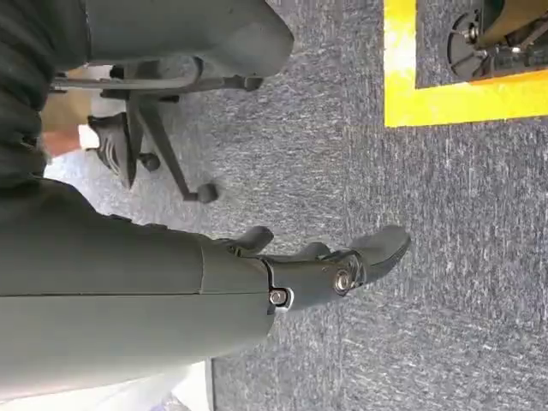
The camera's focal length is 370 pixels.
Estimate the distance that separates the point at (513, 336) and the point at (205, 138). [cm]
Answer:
Approx. 87.6 cm.
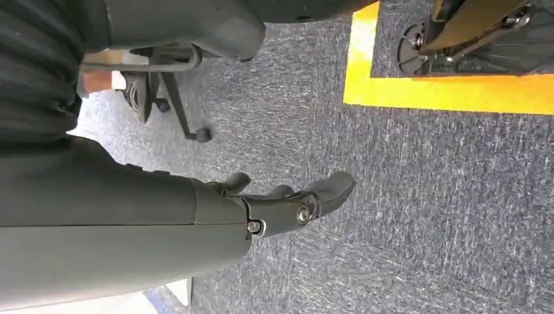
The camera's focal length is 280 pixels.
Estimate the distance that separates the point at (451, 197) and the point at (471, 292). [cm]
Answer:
Approx. 16.9 cm.
